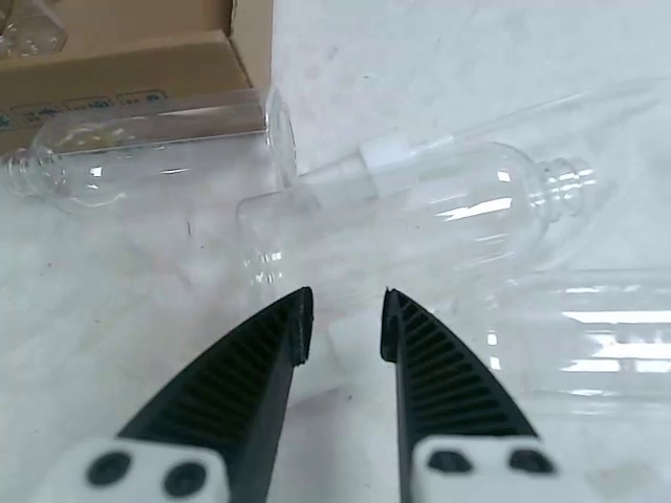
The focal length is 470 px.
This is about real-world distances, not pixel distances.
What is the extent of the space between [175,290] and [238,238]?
0.033 m

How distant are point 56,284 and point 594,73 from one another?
0.827 ft

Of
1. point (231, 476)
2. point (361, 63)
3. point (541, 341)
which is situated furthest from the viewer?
point (361, 63)

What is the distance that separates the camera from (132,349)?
0.181 meters

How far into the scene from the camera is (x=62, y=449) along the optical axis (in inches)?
6.60

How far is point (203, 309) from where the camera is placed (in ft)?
0.610

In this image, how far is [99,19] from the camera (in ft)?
0.867

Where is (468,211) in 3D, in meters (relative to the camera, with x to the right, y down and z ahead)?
(0.050, -0.016, 0.191)

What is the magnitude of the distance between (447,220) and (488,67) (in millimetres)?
86

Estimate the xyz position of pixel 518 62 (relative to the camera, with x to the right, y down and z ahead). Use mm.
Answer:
(82, -89, 224)

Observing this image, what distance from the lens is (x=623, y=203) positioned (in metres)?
0.186

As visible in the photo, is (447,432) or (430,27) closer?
(447,432)

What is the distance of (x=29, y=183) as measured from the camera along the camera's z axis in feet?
0.720

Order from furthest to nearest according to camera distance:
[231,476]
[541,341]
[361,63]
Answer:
[361,63] > [541,341] > [231,476]

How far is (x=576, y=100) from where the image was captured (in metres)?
0.210

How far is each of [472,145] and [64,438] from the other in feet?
0.641

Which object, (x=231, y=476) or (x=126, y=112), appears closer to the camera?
(x=231, y=476)

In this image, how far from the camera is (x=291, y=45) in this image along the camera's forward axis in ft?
0.808

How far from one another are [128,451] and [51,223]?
17.1cm

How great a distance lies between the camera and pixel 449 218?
0.191 metres

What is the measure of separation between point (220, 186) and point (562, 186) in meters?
0.144

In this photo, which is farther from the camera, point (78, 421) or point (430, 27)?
point (430, 27)

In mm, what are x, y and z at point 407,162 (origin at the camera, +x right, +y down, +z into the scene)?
(27, -38, 204)
